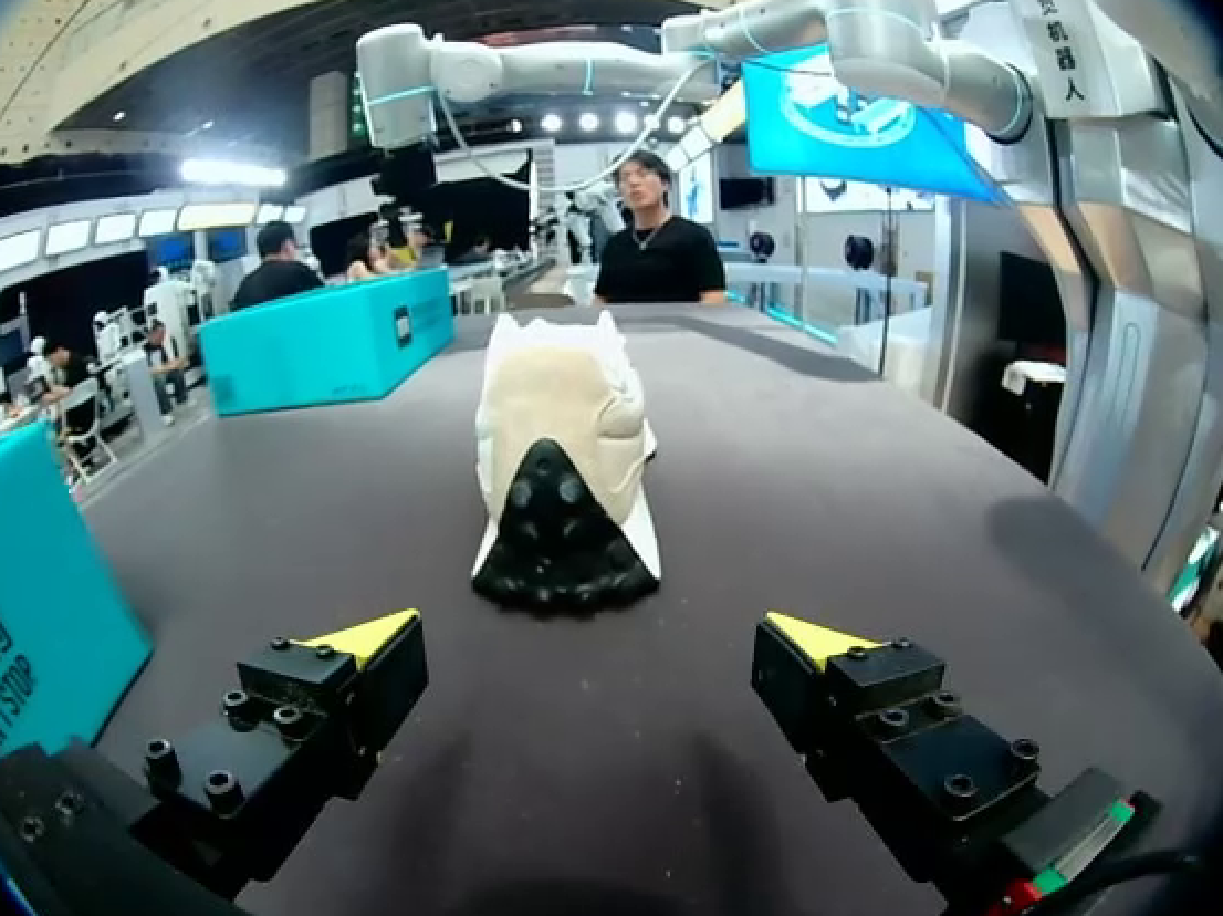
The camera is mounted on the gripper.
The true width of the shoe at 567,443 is 7.2 cm.
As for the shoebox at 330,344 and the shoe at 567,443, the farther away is the shoebox.
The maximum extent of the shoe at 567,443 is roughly 12.5 cm.
